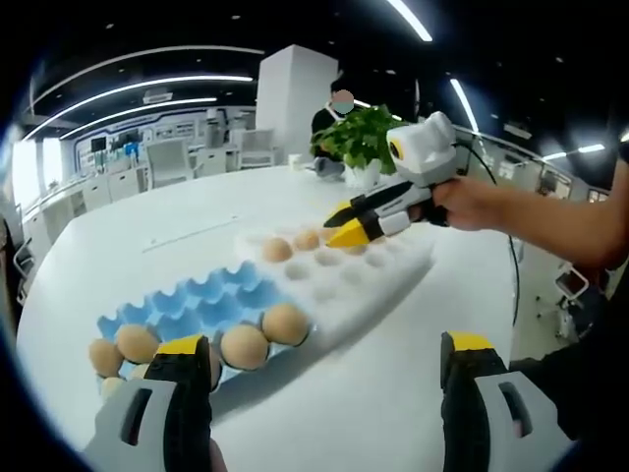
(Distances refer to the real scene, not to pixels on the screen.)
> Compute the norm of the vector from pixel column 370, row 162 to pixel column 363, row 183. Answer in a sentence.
Measured in 3D, the distance from pixel column 370, row 162 to pixel column 363, row 183 is 0.09 metres.
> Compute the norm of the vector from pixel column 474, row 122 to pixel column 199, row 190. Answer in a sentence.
Measured in 3D, the distance from pixel column 474, row 122 to pixel column 199, row 190 is 5.91 metres.
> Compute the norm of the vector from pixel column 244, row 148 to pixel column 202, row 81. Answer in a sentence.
Measured in 3D, the distance from pixel column 244, row 148 to pixel column 202, row 81 is 3.62 metres.
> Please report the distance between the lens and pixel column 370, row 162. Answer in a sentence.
The distance from the camera to pixel column 370, row 162 comes out to 0.71 metres.
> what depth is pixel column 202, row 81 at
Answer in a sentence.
The photo places pixel column 202, row 81 at a depth of 3.52 metres.
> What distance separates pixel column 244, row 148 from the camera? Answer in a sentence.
The distance from the camera to pixel column 244, row 148 comes out to 2.51 metres.
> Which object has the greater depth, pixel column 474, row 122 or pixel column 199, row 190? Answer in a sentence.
Of pixel column 474, row 122 and pixel column 199, row 190, the more distant from the viewpoint is pixel column 474, row 122.
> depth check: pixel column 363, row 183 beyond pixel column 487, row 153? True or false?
False
